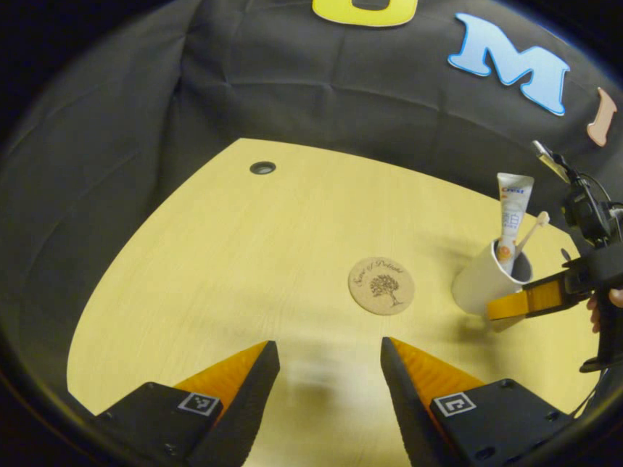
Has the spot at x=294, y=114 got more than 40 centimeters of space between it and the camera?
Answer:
Yes.
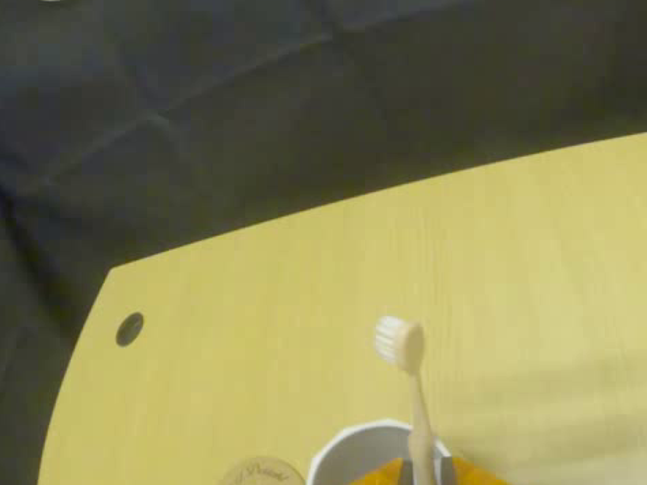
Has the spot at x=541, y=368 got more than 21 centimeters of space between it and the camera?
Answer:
Yes.
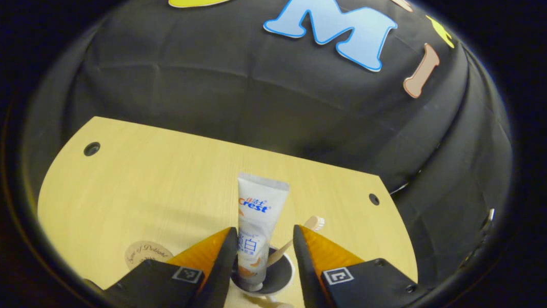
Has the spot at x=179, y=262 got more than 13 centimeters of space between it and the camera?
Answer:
No.
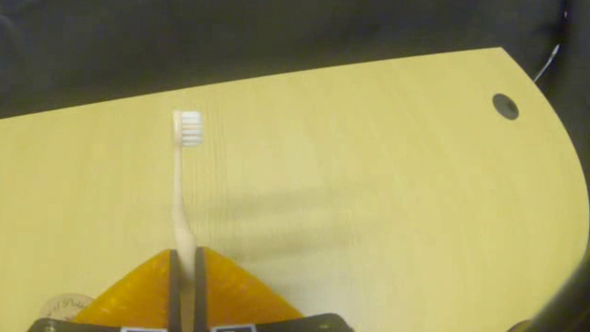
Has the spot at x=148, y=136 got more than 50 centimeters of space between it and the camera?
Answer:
No.
